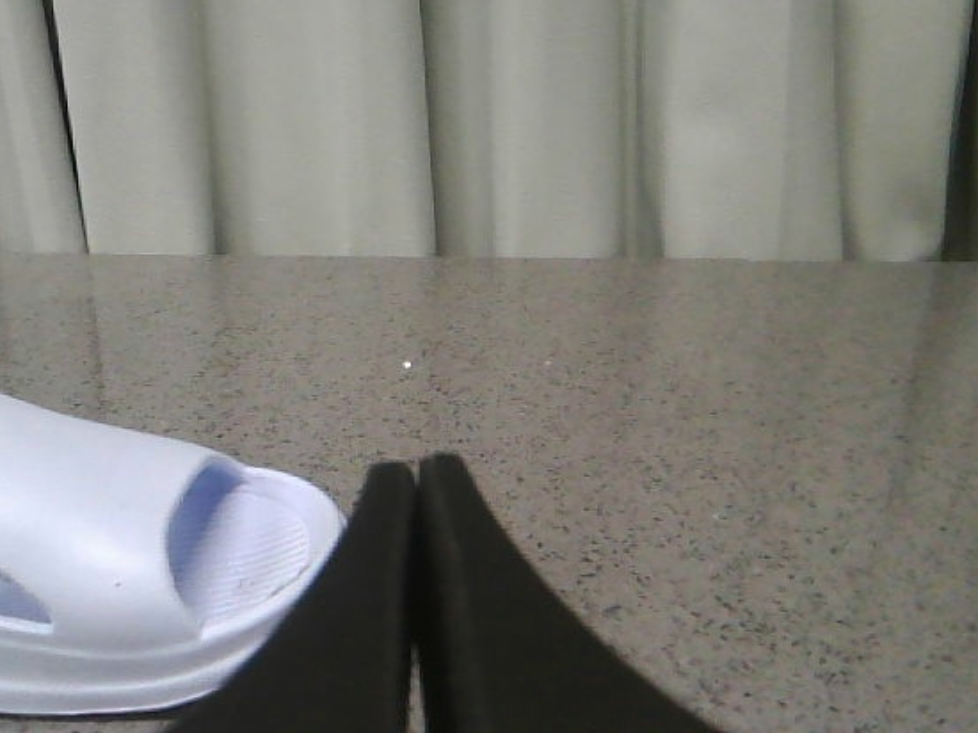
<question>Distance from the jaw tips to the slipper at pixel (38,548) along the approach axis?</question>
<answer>Around 9.4 cm to go.</answer>
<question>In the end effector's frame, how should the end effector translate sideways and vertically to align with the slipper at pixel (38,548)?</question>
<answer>Shift 9.8 cm to the left and 7.4 cm down.</answer>
